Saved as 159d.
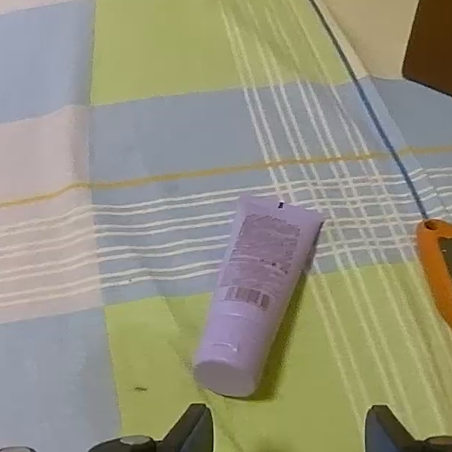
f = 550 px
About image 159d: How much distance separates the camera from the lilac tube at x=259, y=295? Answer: 23.2 cm
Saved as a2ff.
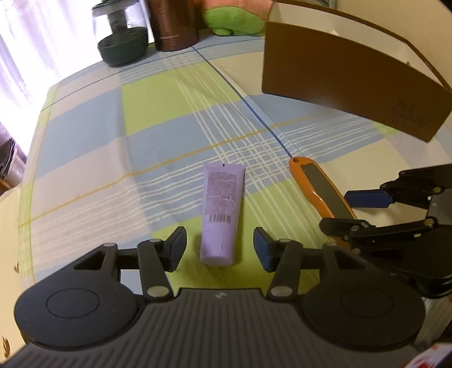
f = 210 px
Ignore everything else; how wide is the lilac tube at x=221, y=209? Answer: 3.3 cm
